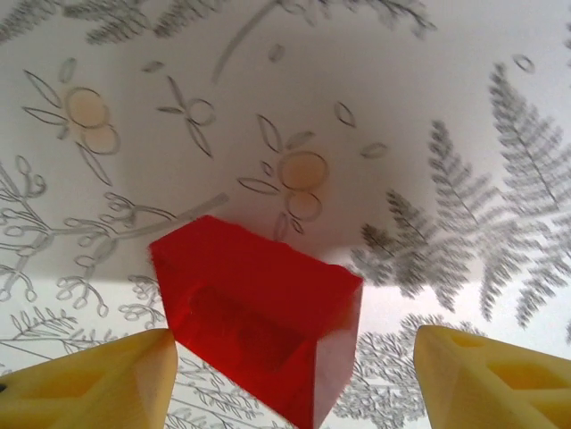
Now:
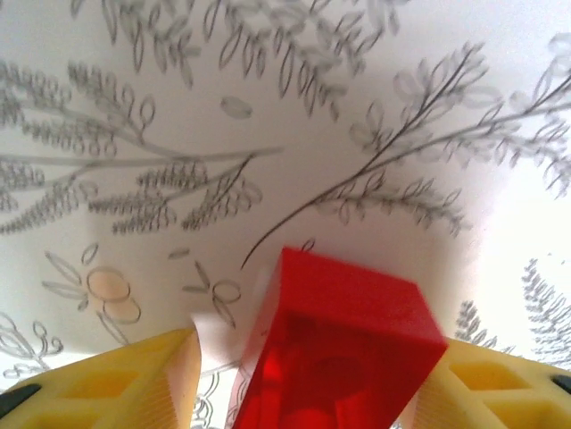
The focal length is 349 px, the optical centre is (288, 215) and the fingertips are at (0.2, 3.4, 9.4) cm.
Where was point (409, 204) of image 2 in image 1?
out of view
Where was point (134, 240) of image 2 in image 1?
[108, 51]
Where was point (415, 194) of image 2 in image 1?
out of view
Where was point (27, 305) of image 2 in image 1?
[10, 135]
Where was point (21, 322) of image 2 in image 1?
[5, 156]
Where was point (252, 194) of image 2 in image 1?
out of view
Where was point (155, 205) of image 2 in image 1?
[127, 7]
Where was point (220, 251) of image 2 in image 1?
[192, 62]
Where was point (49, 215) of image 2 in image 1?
[28, 22]
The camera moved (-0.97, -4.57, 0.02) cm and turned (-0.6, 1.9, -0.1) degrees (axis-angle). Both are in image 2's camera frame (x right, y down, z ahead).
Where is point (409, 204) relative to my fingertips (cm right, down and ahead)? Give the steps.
Match in image 1: out of view, so can't triangulate
Depth by eye ~ 7.5 cm
Right of the camera = (x - centre x) * depth / focal length = (409 - 288) * 7.5 / 349 = 2.6 cm
Down from the camera = (y - centre y) * depth / focal length = (204 - 215) * 7.5 / 349 = -0.2 cm
Offset = (right, down, depth) - fingertips = (2.6, -0.2, 7.5) - (0.2, 3.4, 9.4) = (2.4, -3.6, -1.9) cm
Between the fingers? no
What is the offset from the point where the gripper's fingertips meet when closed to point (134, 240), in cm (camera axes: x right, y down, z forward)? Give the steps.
Match in image 1: (108, 51)
Lens distortion: small
Without the rotation = (108, 51) rotated by (0.6, -1.9, 0.1) degrees = (92, 43)
Disparity in y = 43 - 240 = -197 px
Pixels from centre = 43 - 215 = -172 px
Depth = (focal length * move down - pixels from centre * move ahead) / disparity = (349 * (-4.57) - (-172) * 0.02) / (-197) = (-1594.93 - (-3.44)) / (-197) = -1591.49 / (-197) = 8.1 cm
Right of the camera = (x - centre x) * depth / focal length = (134 - 288) * 8.1 / 349 = -3.6 cm
Down from the camera = (y - centre y) * depth / focal length = (240 - 215) * 8.1 / 349 = 0.6 cm
Offset = (right, down, depth) - fingertips = (-3.6, 0.6, 8.1) - (0.2, 3.4, 9.4) = (-3.8, -2.8, -1.3) cm
Between the fingers? no
